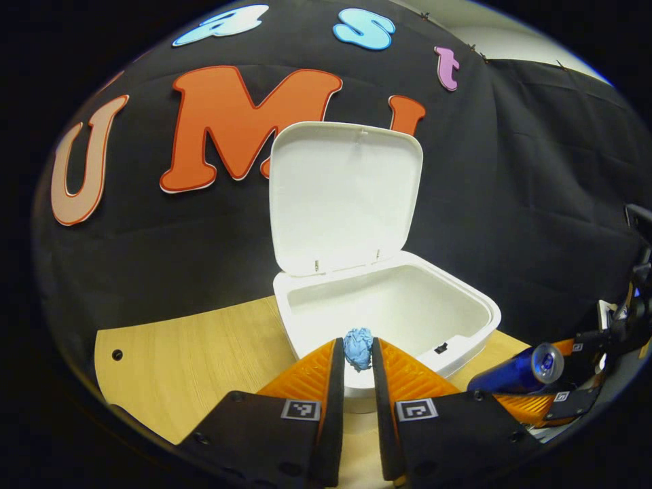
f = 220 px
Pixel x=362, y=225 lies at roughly 28.2 centimetres from the camera.
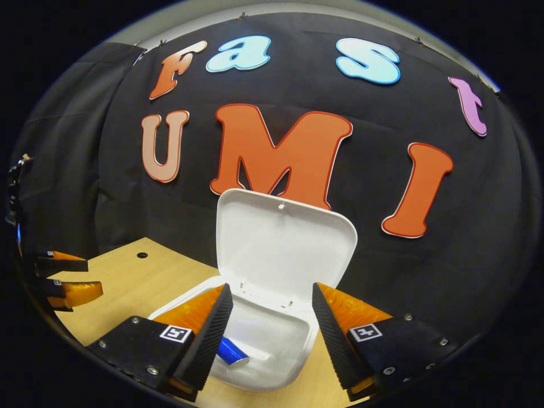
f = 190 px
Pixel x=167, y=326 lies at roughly 5.8 centimetres from the camera.
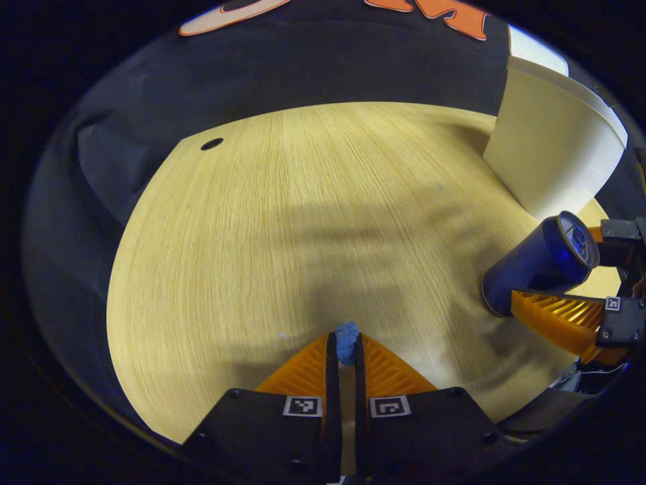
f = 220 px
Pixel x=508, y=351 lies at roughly 11.1 centimetres from the camera.
